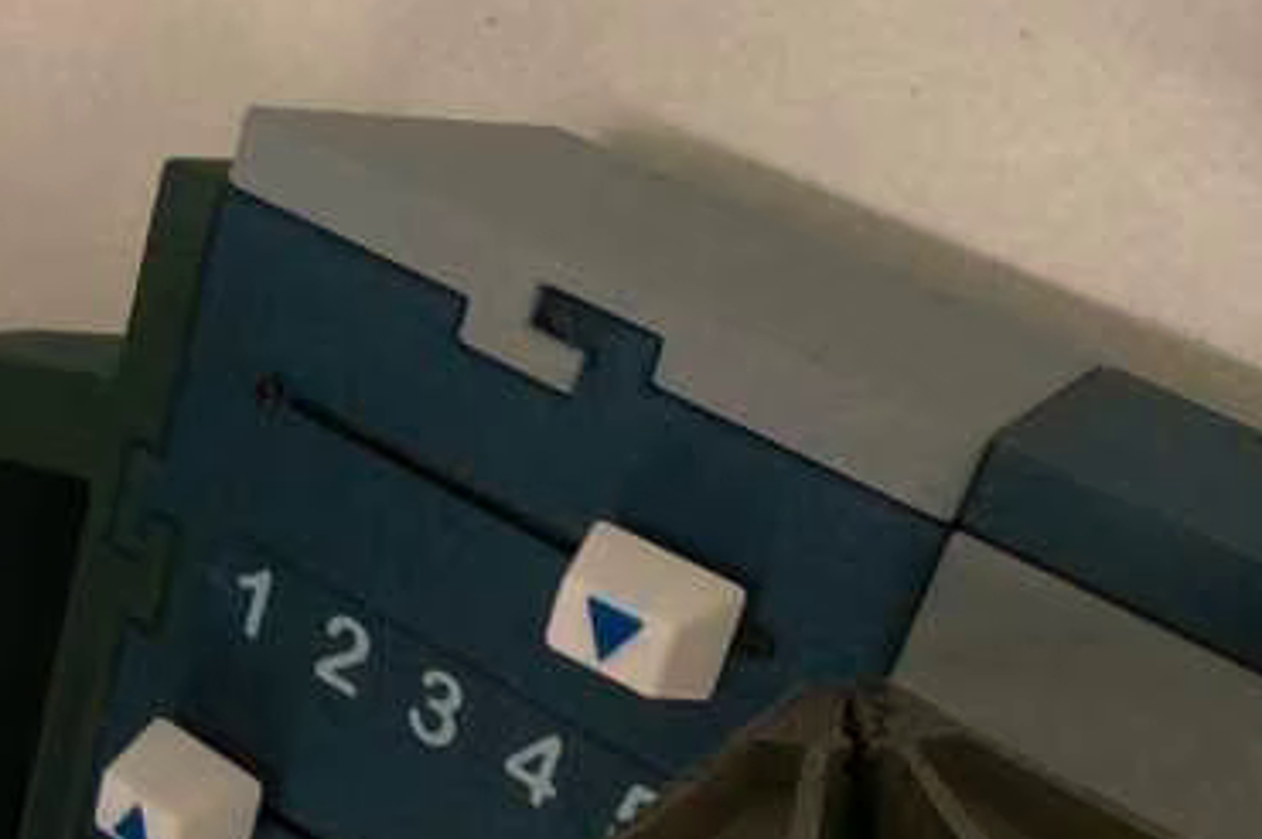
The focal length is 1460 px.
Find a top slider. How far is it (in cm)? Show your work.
Location: (646, 608)
Opposite edges: (564, 578), (726, 659)
Size in the image = √((726 − 564)² + (659 − 578)²) = 181 px
True size ≈ 2.0 cm
Distance from the camera = focal length × true size ÷ size in the image = 1460 × 2.0 ÷ 181 = 16.1 cm
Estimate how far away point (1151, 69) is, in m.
0.215
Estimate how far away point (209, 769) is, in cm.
18.7
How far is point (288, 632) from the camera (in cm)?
18.6
